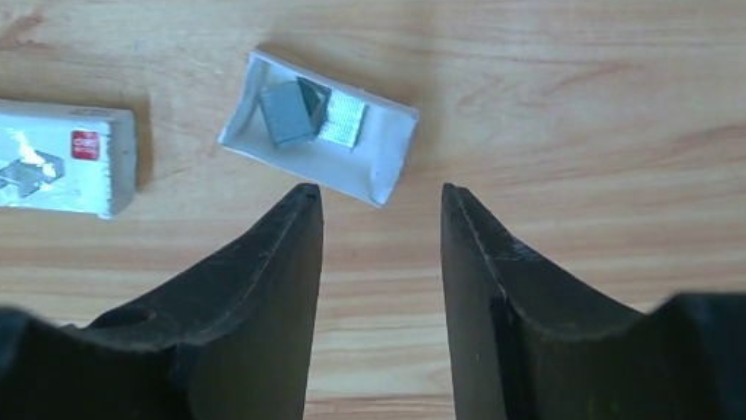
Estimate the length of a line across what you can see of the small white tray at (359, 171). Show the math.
Actual size ≈ 5.3 cm
Edges: (240, 100), (404, 160)
Apparent size = √((404 − 240)² + (160 − 100)²) = 175 px
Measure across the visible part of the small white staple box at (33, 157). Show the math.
Actual size ≈ 3.2 cm
Edges: (29, 207), (38, 102)
Apparent size = √((38 − 29)² + (207 − 102)²) = 105 px
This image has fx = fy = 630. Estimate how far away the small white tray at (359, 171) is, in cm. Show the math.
Distance from the camera = focal length × actual size ÷ apparent size = 630 × 5.3 ÷ 175 = 19.1 cm
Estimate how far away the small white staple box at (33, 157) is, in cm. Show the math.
Distance from the camera = focal length × actual size ÷ apparent size = 630 × 3.2 ÷ 105 = 19.2 cm
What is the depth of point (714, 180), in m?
0.203
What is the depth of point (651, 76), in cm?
19.5
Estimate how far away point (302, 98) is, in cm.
19.1
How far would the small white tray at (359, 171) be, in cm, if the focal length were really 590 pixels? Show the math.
Distance from the camera = focal length × actual size ÷ apparent size = 590 × 5.3 ÷ 175 = 17.9 cm
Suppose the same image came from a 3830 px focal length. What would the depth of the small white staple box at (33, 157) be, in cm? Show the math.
Distance from the camera = focal length × actual size ÷ apparent size = 3830 × 3.2 ÷ 105 = 116.7 cm
